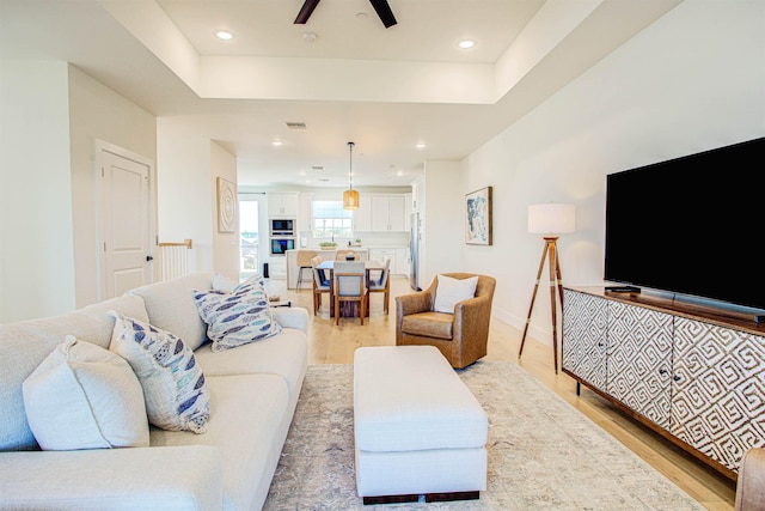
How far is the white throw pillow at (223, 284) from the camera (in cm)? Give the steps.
Endpoints: (213, 276), (236, 286)
Physical size ≈ 19.2 cm
Apparent size = √((236 − 213)² + (286 − 276)²) = 25 px
Focal length ≈ 360 px
Distance = focal length × physical size ÷ apparent size = 360 × 19.2 ÷ 25 = 276.5 cm
